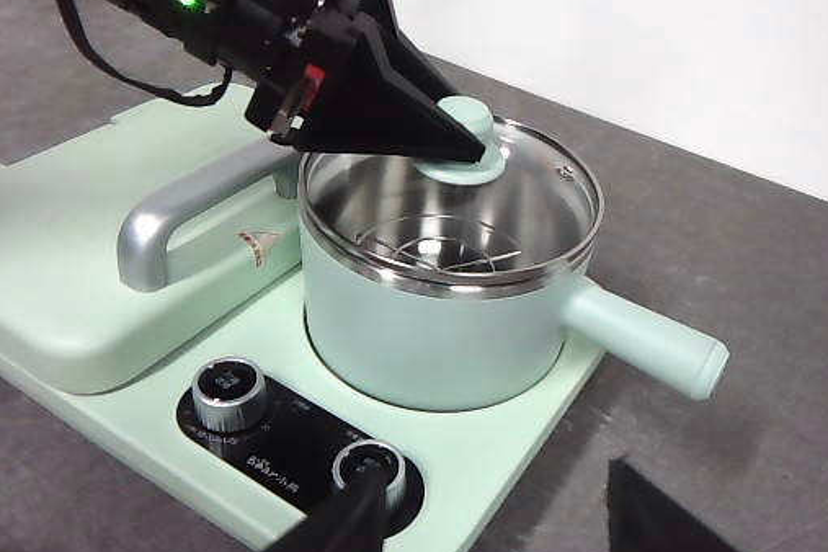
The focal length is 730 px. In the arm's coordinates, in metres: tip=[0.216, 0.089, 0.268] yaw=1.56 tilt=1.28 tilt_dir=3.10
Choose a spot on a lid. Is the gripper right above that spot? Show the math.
Lid: pixel (490, 227)
Spot straight below the gripper: below the image
Gap right in the image ≈ 0.009 m
Gap up in the image ≈ 0.288 m
Image right, in the arm's axes = (cos(yaw), sin(yaw)) = (cos(1.56), sin(1.56)) = (0.011, 1.000)
Image up, in the arm's axes = (-sin(yaw), cos(yaw)) = (-1.000, 0.011)
Move = gap right * image right + gap up * image up = 0.009 * (0.011, 1.000) + 0.288 * (-1.000, 0.011) = (-0.288, 0.012) m
Goal = tip + move = (0.216, 0.089) + (-0.288, 0.012) = (-0.072, 0.101) m
Length of the move = sqrt((-0.288)^2 + 0.012^2) = 0.288 m
Lined up (within 0.02 m)? 0.288 >= 0.02, so no
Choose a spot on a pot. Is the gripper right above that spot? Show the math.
Pot: pixel (446, 288)
Spot straight below the gripper: below the image
Gap right in the image ≈ -0.013 m
Gap up in the image ≈ 0.186 m
Image right, in the arm's axes = (cos(yaw), sin(yaw)) = (cos(1.56), sin(1.56)) = (0.011, 1.000)
Image up, in the arm's axes = (-sin(yaw), cos(yaw)) = (-1.000, 0.011)
Move = gap right * image right + gap up * image up = -0.013 * (0.011, 1.000) + 0.186 * (-1.000, 0.011) = (-0.186, -0.011) m
Goal = tip + move = (0.216, 0.089) + (-0.186, -0.011) = (0.030, 0.078) m
Length of the move = sqrt((-0.186)^2 + (-0.011)^2) = 0.186 m
Lined up (within 0.02 m)? 0.186 >= 0.02, so no
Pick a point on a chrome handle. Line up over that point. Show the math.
Chrome handle: pixel (172, 206)
Spot straight below the gripper: below the image
Gap right in the image ≈ -0.153 m
Gap up in the image ≈ 0.244 m
Image right, in the arm's axes = (cos(yaw), sin(yaw)) = (cos(1.56), sin(1.56)) = (0.011, 1.000)
Image up, in the arm's axes = (-sin(yaw), cos(yaw)) = (-1.000, 0.011)
Move = gap right * image right + gap up * image up = -0.153 * (0.011, 1.000) + 0.244 * (-1.000, 0.011) = (-0.246, -0.150) m
Goal = tip + move = (0.216, 0.089) + (-0.246, -0.150) = (-0.030, -0.061) m
Length of the move = sqrt((-0.246)^2 + (-0.150)^2) = 0.288 m
Lined up already (within 0.02 m)? 0.288 >= 0.02, so no
